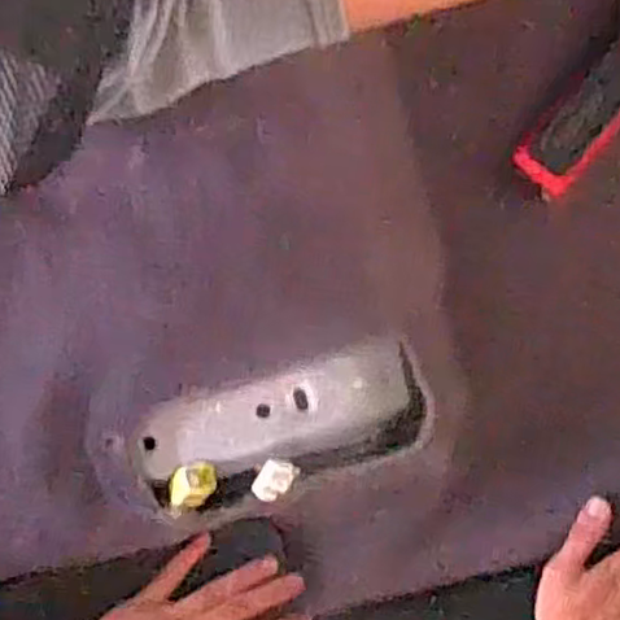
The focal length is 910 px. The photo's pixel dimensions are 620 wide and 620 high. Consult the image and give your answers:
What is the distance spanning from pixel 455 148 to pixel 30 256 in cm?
30.0

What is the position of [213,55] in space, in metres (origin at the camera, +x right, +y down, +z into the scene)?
(-0.046, -0.118, 0.453)

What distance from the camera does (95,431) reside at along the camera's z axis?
55.9cm

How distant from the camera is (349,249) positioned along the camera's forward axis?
1.861 feet

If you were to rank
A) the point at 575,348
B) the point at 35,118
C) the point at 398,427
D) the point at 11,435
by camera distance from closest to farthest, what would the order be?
the point at 35,118
the point at 11,435
the point at 398,427
the point at 575,348

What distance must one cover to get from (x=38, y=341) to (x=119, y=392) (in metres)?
0.058

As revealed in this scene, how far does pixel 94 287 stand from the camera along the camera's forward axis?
1.835ft

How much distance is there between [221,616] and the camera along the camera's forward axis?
0.624 metres

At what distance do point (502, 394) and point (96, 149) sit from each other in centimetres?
34.4

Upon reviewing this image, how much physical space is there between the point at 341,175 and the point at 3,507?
0.955 ft

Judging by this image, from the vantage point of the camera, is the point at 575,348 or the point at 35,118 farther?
the point at 575,348

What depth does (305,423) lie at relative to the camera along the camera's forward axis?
1.872 feet

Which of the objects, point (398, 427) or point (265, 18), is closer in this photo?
point (265, 18)

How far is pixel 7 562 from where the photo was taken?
0.571 metres

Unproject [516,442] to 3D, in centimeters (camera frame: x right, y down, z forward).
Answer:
(15.9, 10.3, 70.0)

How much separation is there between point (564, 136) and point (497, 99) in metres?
0.056

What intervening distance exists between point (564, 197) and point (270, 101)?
245 mm

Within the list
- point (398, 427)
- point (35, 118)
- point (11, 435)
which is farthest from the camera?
point (398, 427)

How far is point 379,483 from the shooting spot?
2.281ft

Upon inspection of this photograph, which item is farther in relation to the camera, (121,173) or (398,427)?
(398,427)

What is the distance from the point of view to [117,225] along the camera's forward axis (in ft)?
1.836

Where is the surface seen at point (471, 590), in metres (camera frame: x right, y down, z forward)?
(0.130, 0.225, 0.711)

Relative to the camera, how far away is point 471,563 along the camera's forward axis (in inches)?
27.88
